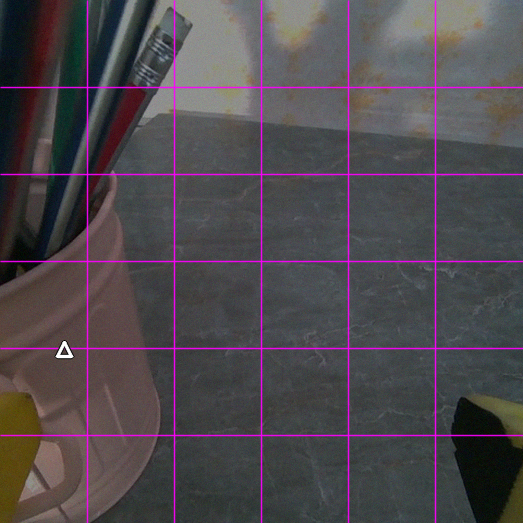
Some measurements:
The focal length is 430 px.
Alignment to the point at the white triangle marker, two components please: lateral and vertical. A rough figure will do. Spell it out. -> left four centimetres / up one centimetre
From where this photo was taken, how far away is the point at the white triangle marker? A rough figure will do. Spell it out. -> eleven centimetres
